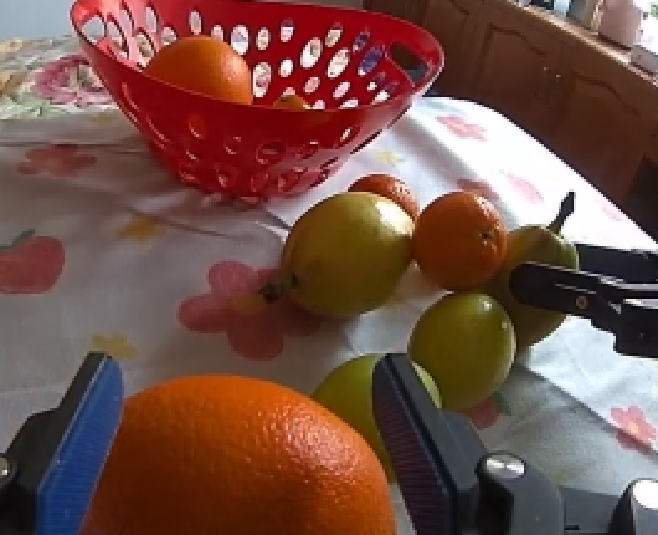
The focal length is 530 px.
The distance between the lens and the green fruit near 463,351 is 21.7 cm.
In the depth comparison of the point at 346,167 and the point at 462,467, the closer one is the point at 462,467.
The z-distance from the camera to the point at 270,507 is 11.3 cm.
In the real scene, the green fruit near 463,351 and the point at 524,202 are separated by 23.1 cm, point to point.
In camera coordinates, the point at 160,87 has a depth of 23.2 cm.
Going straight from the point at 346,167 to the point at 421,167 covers 6.8 cm.
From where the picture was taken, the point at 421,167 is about 41.3 cm away.
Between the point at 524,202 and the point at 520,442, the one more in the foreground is the point at 520,442.
